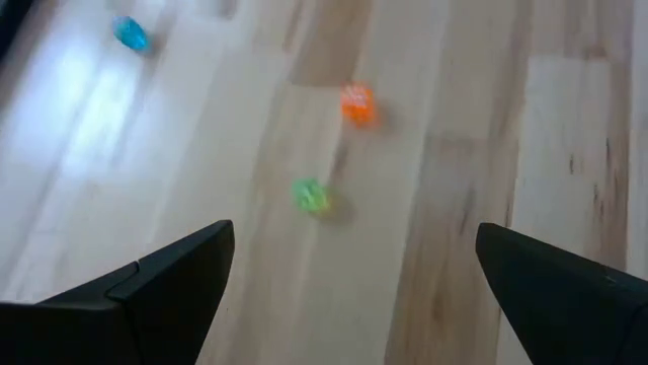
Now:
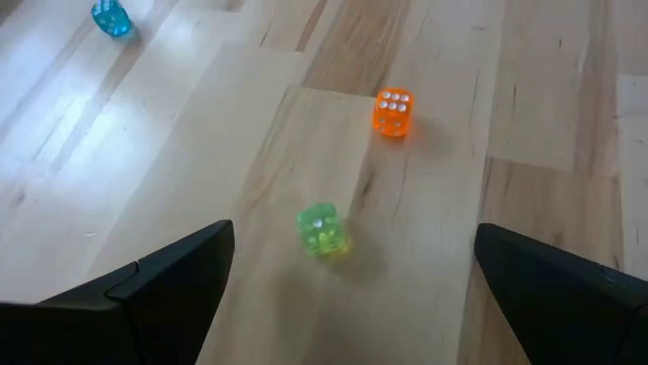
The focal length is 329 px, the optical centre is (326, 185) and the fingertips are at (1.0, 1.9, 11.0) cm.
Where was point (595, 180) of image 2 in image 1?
[503, 145]
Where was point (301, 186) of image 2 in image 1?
[293, 165]
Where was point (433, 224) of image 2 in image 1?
[386, 187]
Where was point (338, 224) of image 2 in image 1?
[320, 191]
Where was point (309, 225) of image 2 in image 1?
[301, 193]
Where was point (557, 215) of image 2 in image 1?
[472, 175]
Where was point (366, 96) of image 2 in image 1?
[338, 88]
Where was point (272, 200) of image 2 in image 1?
[274, 178]
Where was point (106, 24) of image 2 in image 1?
[127, 41]
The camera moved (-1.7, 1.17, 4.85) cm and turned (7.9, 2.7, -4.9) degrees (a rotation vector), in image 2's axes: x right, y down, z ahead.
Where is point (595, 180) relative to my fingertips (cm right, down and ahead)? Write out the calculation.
Same point in image 1: (503, 145)
Lens distortion: small
With the camera's turn undone = (503, 145) rotated by (-7.9, -2.7, 4.9) degrees = (484, 205)
Disparity in x = 484 - 595 = -111 px
Pixels from centre = 484 - 326 = 158 px
Depth = (focal length * move right - pixels from centre * move ahead) / disparity = (329 * (-1.7) - 158 * 4.85) / (-111) = (-559.3 - 766.3) / (-111) = -1325.6 / (-111) = 11.9 cm
Right of the camera: about 9.9 cm
Down from the camera: about -0.2 cm
Offset = (right, down, depth) - fingertips = (9.9, -0.2, 11.9) - (1.0, 1.9, 11.0) = (8.9, -2.1, 0.9) cm
Between the fingers? no
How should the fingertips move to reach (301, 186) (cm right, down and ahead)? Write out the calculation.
Same point in image 1: (293, 165)
Lens distortion: small
With the camera's turn undone = (293, 165) rotated by (-7.9, -2.7, 4.9) degrees = (277, 207)
Disparity in x = 277 - 301 = -24 px
Pixels from centre = 277 - 326 = -49 px
Depth = (focal length * move right - pixels from centre * move ahead) / disparity = (329 * (-1.7) - (-49) * 4.85) / (-24) = (-559.3 - (-237.65)) / (-24) = -321.65 / (-24) = 13.4 cm
Right of the camera = (x - centre x) * depth / focal length = (301 - 326) * 13.4 / 329 = -1.0 cm
Down from the camera = (y - centre y) * depth / focal length = (186 - 185) * 13.4 / 329 = 0.0 cm
Offset = (right, down, depth) - fingertips = (-1.0, 0.0, 13.4) - (1.0, 1.9, 11.0) = (-2.0, -1.9, 2.4) cm
Between the fingers? no
